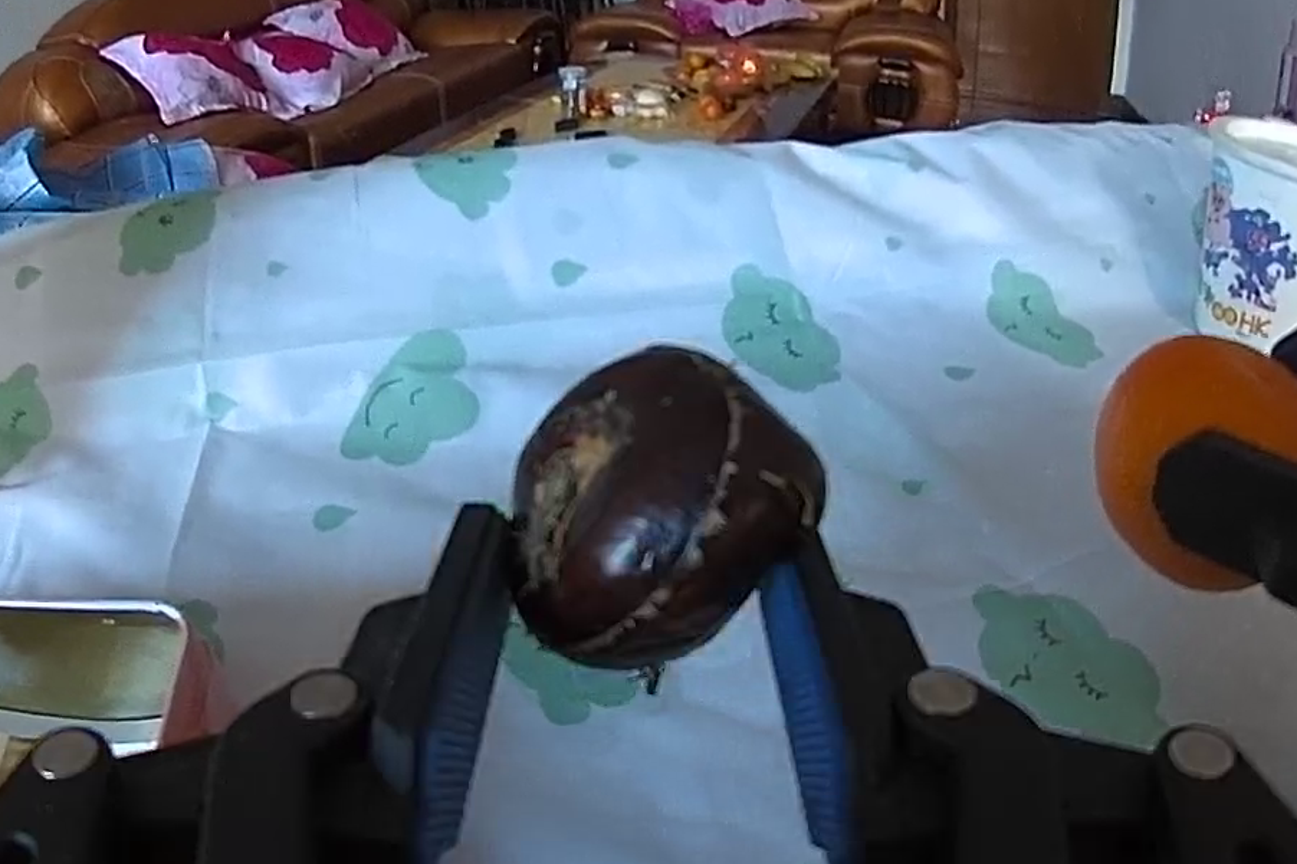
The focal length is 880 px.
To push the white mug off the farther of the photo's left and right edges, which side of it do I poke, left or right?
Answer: Right.
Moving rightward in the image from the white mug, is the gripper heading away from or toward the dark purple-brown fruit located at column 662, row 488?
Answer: Away from.
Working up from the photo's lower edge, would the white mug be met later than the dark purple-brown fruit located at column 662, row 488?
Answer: Yes.
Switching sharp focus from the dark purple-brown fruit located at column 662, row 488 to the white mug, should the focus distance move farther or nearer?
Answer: Farther.
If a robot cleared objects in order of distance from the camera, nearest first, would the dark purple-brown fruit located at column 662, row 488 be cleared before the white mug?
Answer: Yes.
